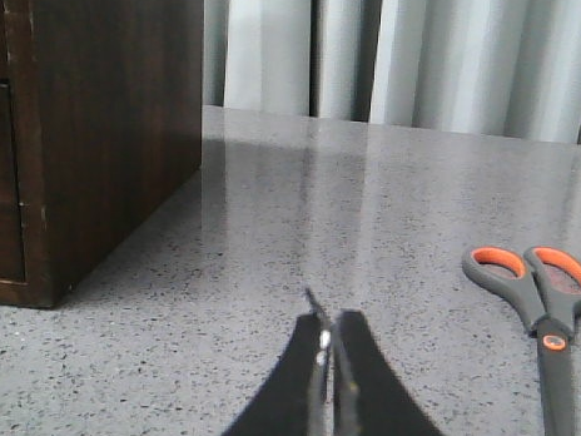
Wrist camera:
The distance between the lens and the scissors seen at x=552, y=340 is 30 cm.
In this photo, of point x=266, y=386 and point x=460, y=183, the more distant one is point x=460, y=183.
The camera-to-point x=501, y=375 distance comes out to 29 cm.
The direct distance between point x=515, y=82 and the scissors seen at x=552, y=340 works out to 48 cm.
